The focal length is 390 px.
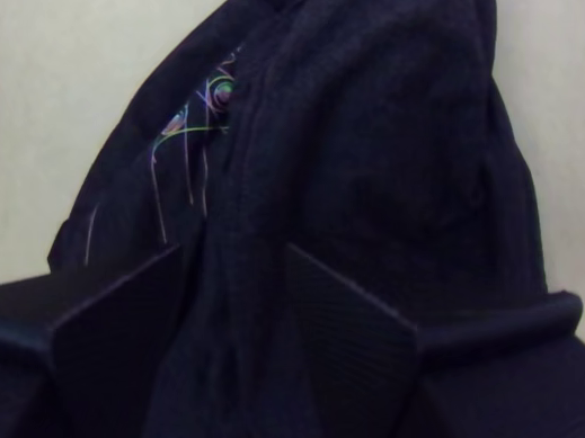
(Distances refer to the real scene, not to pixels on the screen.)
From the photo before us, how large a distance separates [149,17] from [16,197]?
0.552 ft

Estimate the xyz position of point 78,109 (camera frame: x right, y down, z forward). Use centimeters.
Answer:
(-14.6, -7.2, 22.8)

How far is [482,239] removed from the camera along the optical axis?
19.2 cm

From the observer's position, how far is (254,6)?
0.187m

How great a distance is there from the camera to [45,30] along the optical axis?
22.6 cm

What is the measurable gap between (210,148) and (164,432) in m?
0.188

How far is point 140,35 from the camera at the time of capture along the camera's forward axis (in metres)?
0.220

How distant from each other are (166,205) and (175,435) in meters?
0.154

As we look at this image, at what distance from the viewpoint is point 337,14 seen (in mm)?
160

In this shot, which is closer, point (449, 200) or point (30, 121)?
point (449, 200)

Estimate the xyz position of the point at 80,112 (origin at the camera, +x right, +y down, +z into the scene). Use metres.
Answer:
(-0.144, -0.070, 0.228)

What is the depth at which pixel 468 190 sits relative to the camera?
0.606ft

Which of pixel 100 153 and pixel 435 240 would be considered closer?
pixel 435 240

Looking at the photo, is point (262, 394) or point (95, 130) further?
point (95, 130)

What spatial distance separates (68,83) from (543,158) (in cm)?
32.3

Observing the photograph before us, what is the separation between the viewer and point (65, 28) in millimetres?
225

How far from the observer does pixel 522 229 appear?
0.182 metres

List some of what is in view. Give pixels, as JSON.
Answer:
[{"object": "t-shirt", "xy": [383, 110]}]
